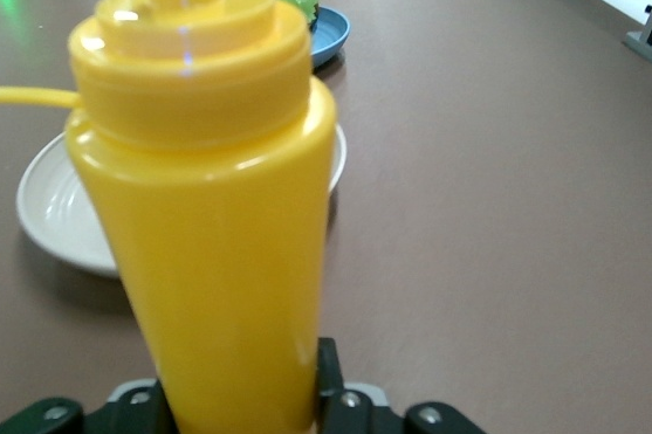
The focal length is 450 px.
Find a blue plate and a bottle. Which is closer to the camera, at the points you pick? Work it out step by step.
Blue plate: at (331, 27), depth ≈ 49.2 cm
Bottle: at (199, 131), depth ≈ 6.5 cm
Compare the depths: 6.5 < 49.2
Answer: bottle
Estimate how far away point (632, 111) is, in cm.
34.6
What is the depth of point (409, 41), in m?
0.487
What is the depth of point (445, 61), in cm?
43.9
